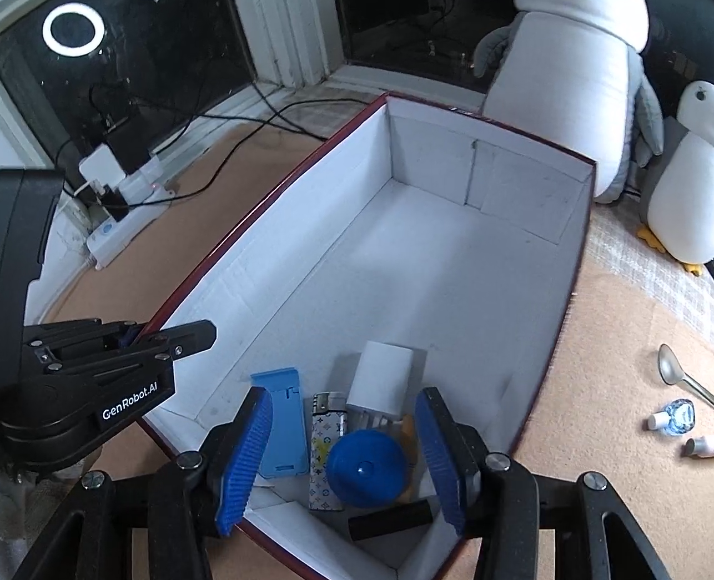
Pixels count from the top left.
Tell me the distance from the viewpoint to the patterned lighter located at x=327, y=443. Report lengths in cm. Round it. 21
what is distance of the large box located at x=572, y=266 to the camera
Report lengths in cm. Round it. 17
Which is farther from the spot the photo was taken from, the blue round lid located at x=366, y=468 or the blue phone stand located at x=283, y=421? blue phone stand
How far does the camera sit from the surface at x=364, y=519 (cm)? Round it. 18
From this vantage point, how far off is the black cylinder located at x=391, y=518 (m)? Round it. 0.17
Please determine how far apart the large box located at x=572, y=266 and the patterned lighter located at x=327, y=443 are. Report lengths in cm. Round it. 19
